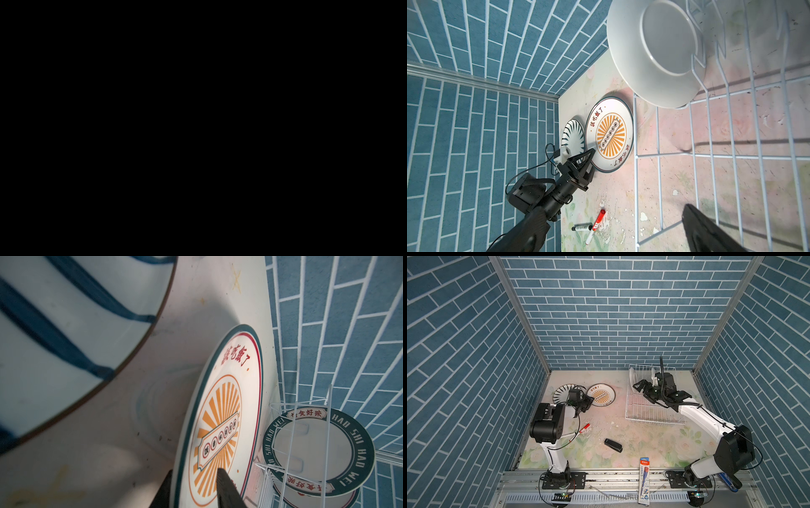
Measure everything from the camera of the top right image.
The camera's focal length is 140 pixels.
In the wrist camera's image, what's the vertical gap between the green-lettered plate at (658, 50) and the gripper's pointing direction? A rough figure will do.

Up 9 centimetres.

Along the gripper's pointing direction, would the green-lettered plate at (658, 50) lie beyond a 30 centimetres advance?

No.

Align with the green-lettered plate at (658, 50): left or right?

Right.

